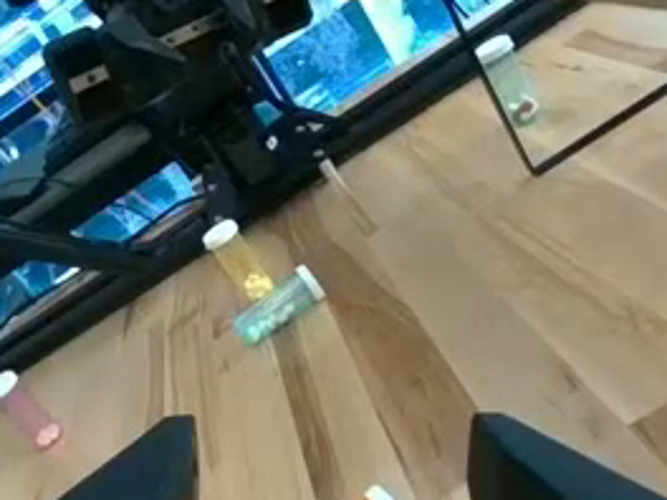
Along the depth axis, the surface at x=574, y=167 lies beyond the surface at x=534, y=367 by 13 cm.
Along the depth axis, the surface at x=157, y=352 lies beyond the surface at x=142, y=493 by 55 cm.
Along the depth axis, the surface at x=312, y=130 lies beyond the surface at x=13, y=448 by 16 cm.
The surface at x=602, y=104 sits 56 cm from the camera.
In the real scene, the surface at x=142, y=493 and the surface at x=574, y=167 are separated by 47 cm, point to point.
